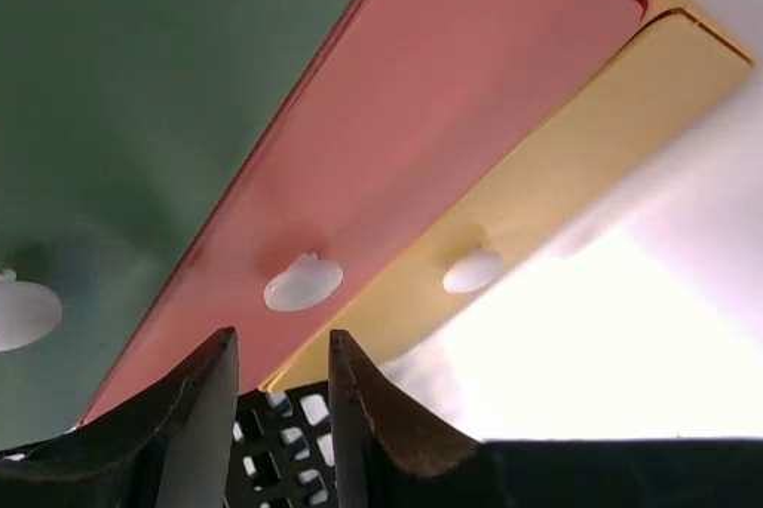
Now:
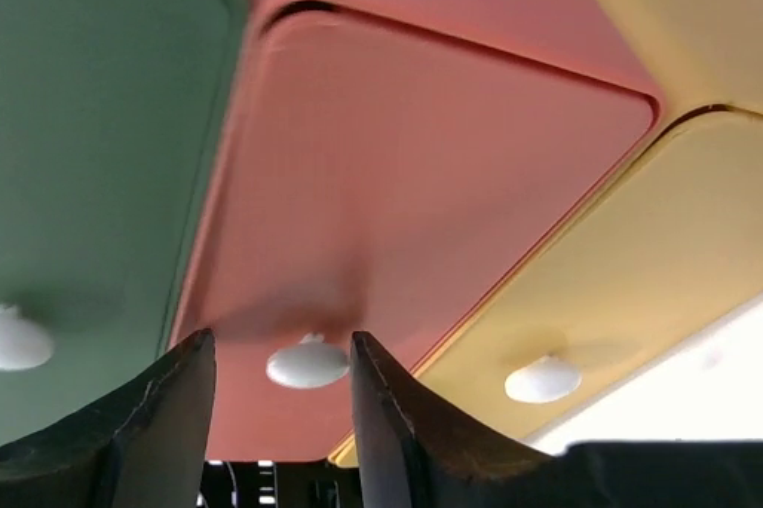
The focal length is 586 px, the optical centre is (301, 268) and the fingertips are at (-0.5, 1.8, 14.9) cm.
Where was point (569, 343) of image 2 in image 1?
[489, 235]
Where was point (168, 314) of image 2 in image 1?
[168, 257]
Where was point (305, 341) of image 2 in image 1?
[300, 261]
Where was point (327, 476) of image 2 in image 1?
[250, 403]
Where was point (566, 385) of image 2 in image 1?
[489, 273]
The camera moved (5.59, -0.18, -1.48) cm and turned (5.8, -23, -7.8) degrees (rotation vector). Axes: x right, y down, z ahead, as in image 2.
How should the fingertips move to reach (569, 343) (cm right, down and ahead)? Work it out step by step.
In image 1: (489, 235)
Lens distortion: small
Corrected for the turn = (489, 235) rotated by (-5.8, 23, 7.8) degrees = (806, 346)
Disparity in x = 806 - 569 = 237 px
Pixels from centre = 806 - 301 = 505 px
Depth = (focal length * move right - pixels from centre * move ahead) / disparity = (586 * 5.59 - 505 * (-1.48)) / 237 = (3275.74 - (-747.4)) / 237 = 4023.14 / 237 = 17.0 cm
Right of the camera = (x - centre x) * depth / focal length = (569 - 301) * 17.0 / 586 = 7.8 cm
Down from the camera = (y - centre y) * depth / focal length = (343 - 268) * 17.0 / 586 = 2.2 cm
Offset = (right, down, depth) - fingertips = (7.8, 2.2, 17.0) - (-0.5, 1.8, 14.9) = (8.3, 0.4, 2.1) cm
Between the fingers? no
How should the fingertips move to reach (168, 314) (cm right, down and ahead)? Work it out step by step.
In image 1: (168, 257)
Lens distortion: small
Corrected for the turn = (168, 257) rotated by (-5.8, 23, 7.8) degrees = (405, 315)
Disparity in x = 405 - 168 = 237 px
Pixels from centre = 405 - 301 = 104 px
Depth = (focal length * move right - pixels from centre * move ahead) / disparity = (586 * 5.59 - 104 * (-1.48)) / 237 = (3275.74 - (-153.92)) / 237 = 3429.66 / 237 = 14.5 cm
Right of the camera = (x - centre x) * depth / focal length = (168 - 301) * 14.5 / 586 = -3.3 cm
Down from the camera = (y - centre y) * depth / focal length = (314 - 268) * 14.5 / 586 = 1.1 cm
Offset = (right, down, depth) - fingertips = (-3.3, 1.1, 14.5) - (-0.5, 1.8, 14.9) = (-2.8, -0.7, -0.4) cm
Between the fingers? maybe
